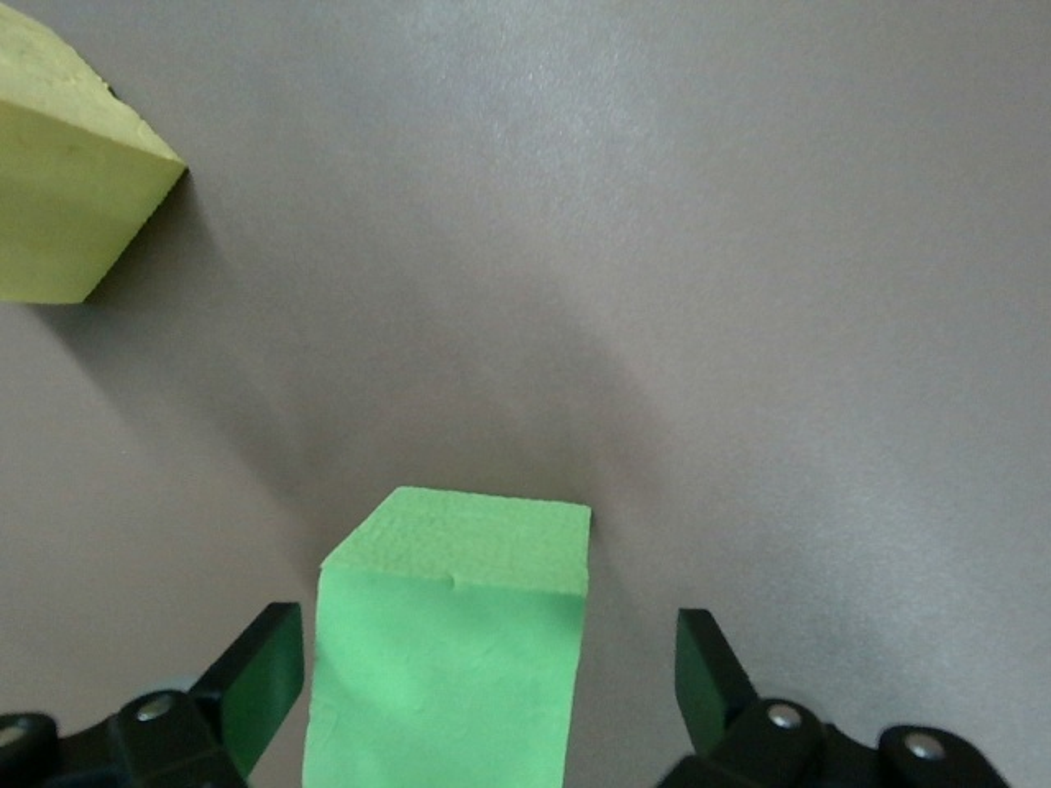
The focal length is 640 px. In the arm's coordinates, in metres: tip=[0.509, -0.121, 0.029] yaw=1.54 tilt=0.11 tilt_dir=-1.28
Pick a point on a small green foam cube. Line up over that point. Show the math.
Small green foam cube: pixel (454, 649)
Going straight down, the gripper lands at: (490, 641)
Offset right in the image ≈ -0.003 m
Offset up in the image ≈ 0.012 m
Image right, in the arm's axes = (cos(yaw), sin(yaw)) = (cos(1.54), sin(1.54)) = (0.031, 1.000)
Image up, in the arm's axes = (-sin(yaw), cos(yaw)) = (-1.000, 0.031)
Move = offset right × image right + offset up × image up = -0.003 × (0.031, 1.000) + 0.012 × (-1.000, 0.031) = (-0.012, -0.003) m
Goal = tip + move = (0.509, -0.121) + (-0.012, -0.003) = (0.497, -0.124) m
Distance to move = √((-0.012)² + (-0.003)²) = 0.012 m
Lined up already (within 0.02 m)? 0.012 < 0.02, so yes
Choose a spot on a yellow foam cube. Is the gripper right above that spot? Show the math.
Yellow foam cube: pixel (64, 197)
Going straight down, the gripper lands at: (490, 641)
Offset right in the image ≈ -0.111 m
Offset up in the image ≈ 0.117 m
Image right, in the arm's axes = (cos(yaw), sin(yaw)) = (cos(1.54), sin(1.54)) = (0.031, 1.000)
Image up, in the arm's axes = (-sin(yaw), cos(yaw)) = (-1.000, 0.031)
Move = offset right × image right + offset up × image up = -0.111 × (0.031, 1.000) + 0.117 × (-1.000, 0.031) = (-0.120, -0.107) m
Goal = tip + move = (0.509, -0.121) + (-0.120, -0.107) = (0.389, -0.228) m
Distance to move = √((-0.120)² + (-0.107)²) = 0.161 m
Lined up (within 0.02 m)? 0.161 ≥ 0.02, so no
